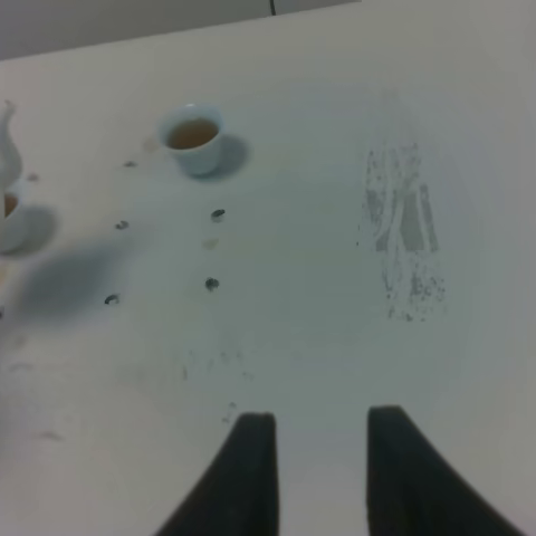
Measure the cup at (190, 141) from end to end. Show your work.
Physical span ≈ 5.4 cm
Opposite edges: (190, 104), (190, 173)
Span in the image = 173 - 104 = 69 px
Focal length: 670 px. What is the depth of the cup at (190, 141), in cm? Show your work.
Distance from the camera = focal length × physical span / span in the image = 670 × 5.4 / 69 = 52.4 cm
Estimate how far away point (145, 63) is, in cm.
68.6
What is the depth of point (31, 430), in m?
0.421
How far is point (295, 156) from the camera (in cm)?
55.1
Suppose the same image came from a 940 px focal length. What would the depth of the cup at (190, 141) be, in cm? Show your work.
Distance from the camera = focal length × physical span / span in the image = 940 × 5.4 / 69 = 73.6 cm
